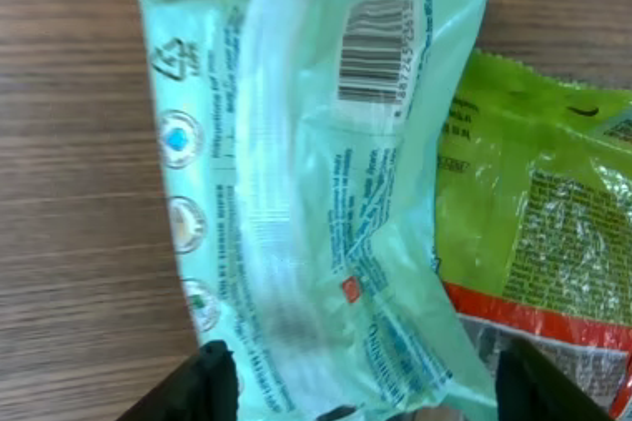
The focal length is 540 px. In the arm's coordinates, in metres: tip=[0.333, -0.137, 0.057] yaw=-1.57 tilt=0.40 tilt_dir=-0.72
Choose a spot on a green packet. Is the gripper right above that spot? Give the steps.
Green packet: pixel (566, 153)
Going straight down, the gripper lands at: (334, 310)
Offset right in the picture ≈ 0.074 m
Offset up in the picture ≈ 0.031 m
Picture right, in the arm's axes = (cos(yaw), sin(yaw)) = (cos(-1.57), sin(-1.57)) = (0.001, -1.000)
Picture up, in the arm's axes = (-sin(yaw), cos(yaw)) = (1.000, 0.001)
Move = offset right * picture right + offset up * picture up = 0.074 * (0.001, -1.000) + 0.031 * (1.000, 0.001) = (0.031, -0.074) m
New position = tip + move = (0.333, -0.137) + (0.031, -0.074) = (0.364, -0.211) m
Distance to move = sqrt(0.031^2 + (-0.074)^2) = 0.080 m
Lined up (within 0.02 m)? 0.080 >= 0.02, so no
